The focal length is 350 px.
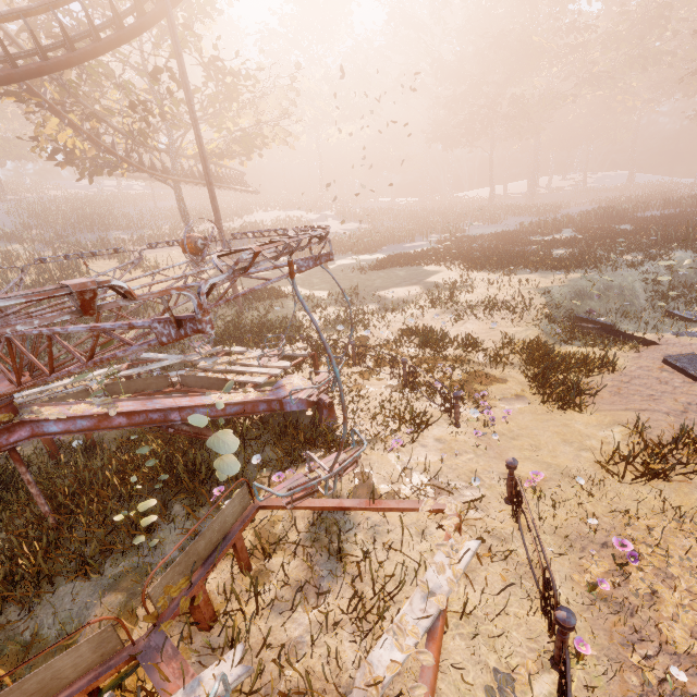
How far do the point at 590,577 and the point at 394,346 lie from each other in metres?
7.90

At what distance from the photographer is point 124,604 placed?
4348mm

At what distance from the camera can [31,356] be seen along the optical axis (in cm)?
332

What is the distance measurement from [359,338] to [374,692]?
9.76m

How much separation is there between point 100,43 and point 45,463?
43.8 ft

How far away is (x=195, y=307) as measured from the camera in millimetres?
1851

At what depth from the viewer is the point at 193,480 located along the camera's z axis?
637 centimetres

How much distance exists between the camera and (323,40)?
44750mm

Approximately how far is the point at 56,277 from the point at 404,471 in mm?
28067

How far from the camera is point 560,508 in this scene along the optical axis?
4.89 metres

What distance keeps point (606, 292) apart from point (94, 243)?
38850mm

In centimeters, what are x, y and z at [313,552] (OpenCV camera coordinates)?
(-48, 276, 471)

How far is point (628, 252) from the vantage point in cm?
1658

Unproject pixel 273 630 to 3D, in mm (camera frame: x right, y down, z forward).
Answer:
(-835, 3151, 3900)

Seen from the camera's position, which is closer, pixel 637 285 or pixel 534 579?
pixel 534 579

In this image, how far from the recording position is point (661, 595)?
3686mm

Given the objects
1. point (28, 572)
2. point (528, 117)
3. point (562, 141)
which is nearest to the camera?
point (28, 572)

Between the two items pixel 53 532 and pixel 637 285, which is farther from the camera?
pixel 637 285

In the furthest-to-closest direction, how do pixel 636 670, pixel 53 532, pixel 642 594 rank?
pixel 53 532 → pixel 642 594 → pixel 636 670

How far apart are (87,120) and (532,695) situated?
26215mm

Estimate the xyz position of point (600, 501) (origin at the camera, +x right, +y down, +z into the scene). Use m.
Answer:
(3.54, 2.15, 4.89)

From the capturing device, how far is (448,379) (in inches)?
340

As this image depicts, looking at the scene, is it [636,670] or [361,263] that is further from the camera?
[361,263]
